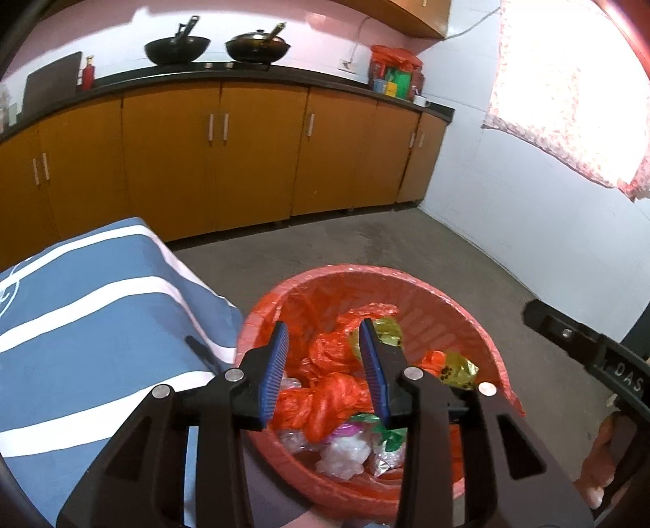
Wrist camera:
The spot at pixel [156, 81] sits 0.520 m from the camera.
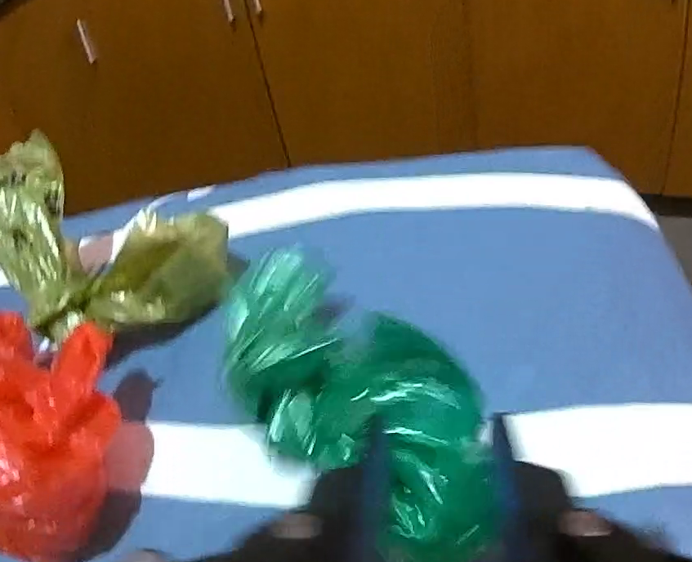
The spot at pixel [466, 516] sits 0.106 m from the camera.
